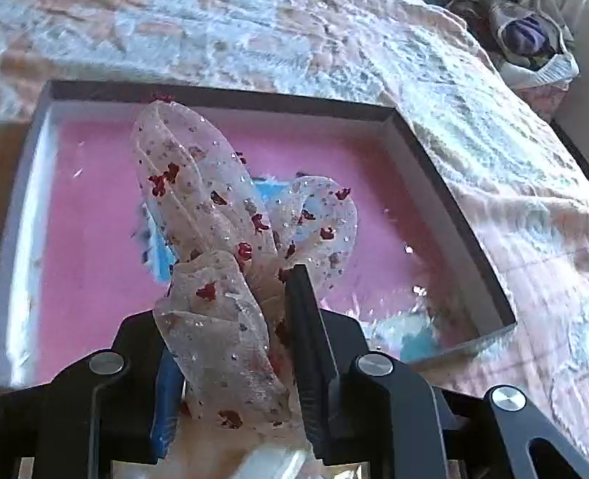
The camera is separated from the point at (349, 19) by 24 in.
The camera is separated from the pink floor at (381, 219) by 14 in.
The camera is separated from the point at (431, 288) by 13 in.
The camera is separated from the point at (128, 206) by 11 in.
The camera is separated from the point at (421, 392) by 3 in.
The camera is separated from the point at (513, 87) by 53 in.
